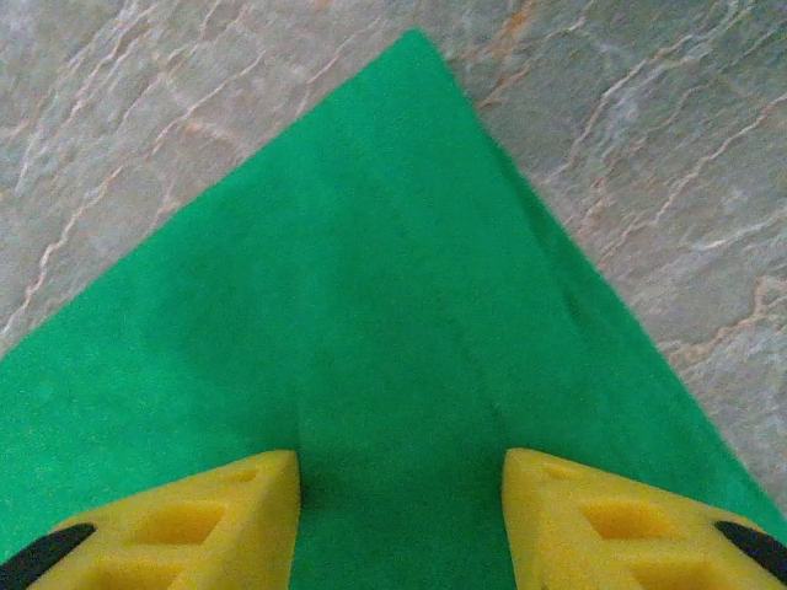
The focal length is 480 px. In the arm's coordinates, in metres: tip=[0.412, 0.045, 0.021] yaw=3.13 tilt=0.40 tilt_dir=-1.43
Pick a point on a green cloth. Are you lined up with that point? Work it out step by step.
Green cloth: pixel (370, 304)
Spot straight below the gripper: (400, 468)
Error right in the image ≈ -0.006 m
Error up in the image ≈ 0.033 m
Image right, in the arm's axes = (cos(yaw), sin(yaw)) = (cos(3.13), sin(3.13)) = (-1.000, 0.012)
Image up, in the arm's axes = (-sin(yaw), cos(yaw)) = (-0.012, -1.000)
Move = error right · image right + error up · image up = -0.006 · (-1.000, 0.012) + 0.033 · (-0.012, -1.000) = (0.006, -0.033) m
Goal = tip + move = (0.412, 0.045) + (0.006, -0.033) = (0.418, 0.012) m
Distance to move = √(0.006² + (-0.033)²) = 0.034 m
Lined up (within 0.02 m)? 0.034 ≥ 0.02, so no
